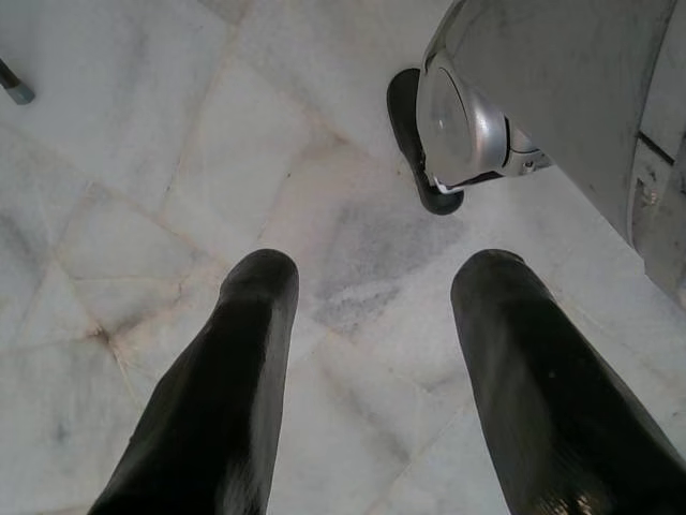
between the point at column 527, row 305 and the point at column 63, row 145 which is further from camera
the point at column 63, row 145

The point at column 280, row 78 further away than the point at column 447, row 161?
yes

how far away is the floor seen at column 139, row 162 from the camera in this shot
581 mm

